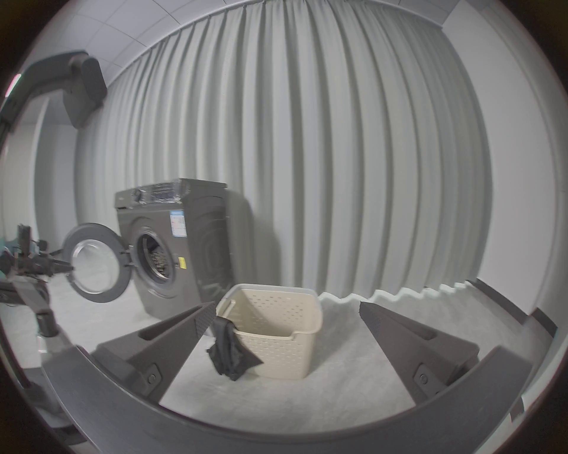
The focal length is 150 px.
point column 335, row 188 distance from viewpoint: 37 inches
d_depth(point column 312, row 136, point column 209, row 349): 16 inches
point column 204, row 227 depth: 28 inches
